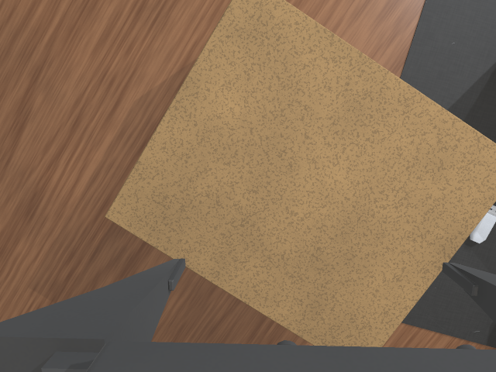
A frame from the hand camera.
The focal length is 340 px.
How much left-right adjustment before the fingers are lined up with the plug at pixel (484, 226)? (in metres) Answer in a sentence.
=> Lining my fingers up with the plug at pixel (484, 226) takes a sideways move of 0.203 metres right.
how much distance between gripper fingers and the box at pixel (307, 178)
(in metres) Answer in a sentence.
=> The straight-line distance between the gripper tips and the box at pixel (307, 178) is 0.113 metres.
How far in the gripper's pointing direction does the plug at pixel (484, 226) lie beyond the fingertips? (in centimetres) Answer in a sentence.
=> Along the gripper's pointing direction, the plug at pixel (484, 226) lies ahead of the fingertips by 19.7 centimetres.
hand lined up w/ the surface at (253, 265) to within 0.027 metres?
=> no
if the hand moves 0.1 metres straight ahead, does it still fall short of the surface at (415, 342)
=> yes
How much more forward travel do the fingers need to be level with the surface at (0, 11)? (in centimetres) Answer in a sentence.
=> Looking down the gripper's axis, the fingertips are behind the surface at (0, 11) by 21.2 centimetres.
